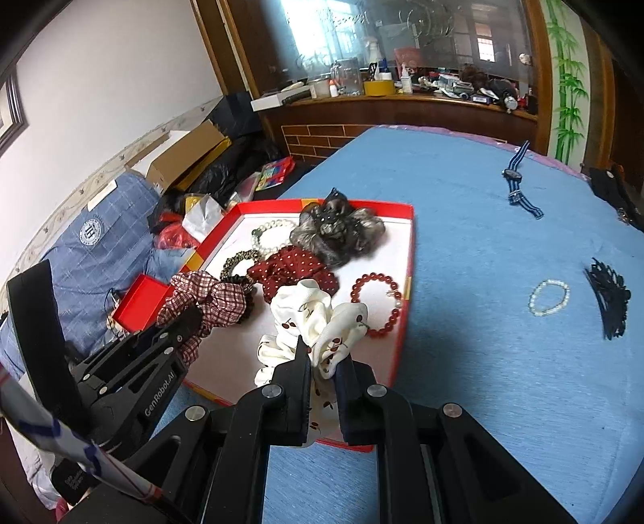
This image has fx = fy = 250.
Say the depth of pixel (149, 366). Roughly 113 mm from the viewpoint.
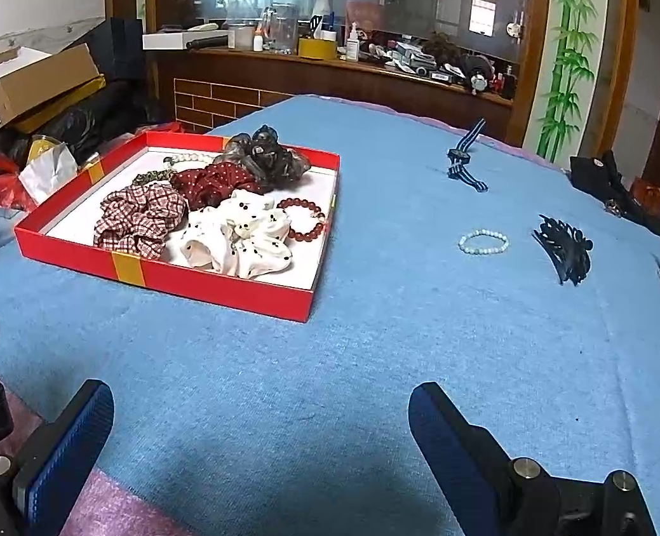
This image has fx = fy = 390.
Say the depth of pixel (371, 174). Roughly 515 mm from the viewpoint.
